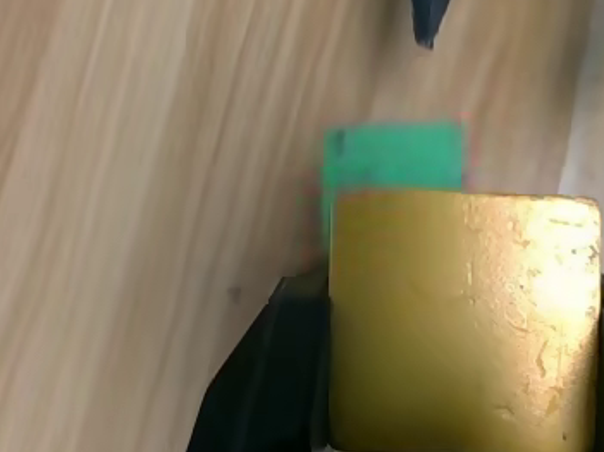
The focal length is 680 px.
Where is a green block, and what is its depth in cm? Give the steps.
Position in the image: (381, 155)
Edges: (323, 186), (462, 182)
Size in pixels = √((462 − 323)² + (186 − 182)²) = 139 px
True size ≈ 3.9 cm
Distance = focal length × true size ÷ size in pixels = 680 × 3.9 ÷ 139 = 19.1 cm
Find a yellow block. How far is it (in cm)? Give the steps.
Position in the image: (465, 296)
Edges: (332, 319), (598, 329)
Size in pixels = √((598 − 332)² + (329 − 319)²) = 266 px
True size ≈ 3.9 cm
Distance = focal length × true size ÷ size in pixels = 680 × 3.9 ÷ 266 = 10.0 cm
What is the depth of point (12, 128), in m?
0.272
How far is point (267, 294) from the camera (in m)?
0.263
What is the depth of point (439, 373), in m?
0.098
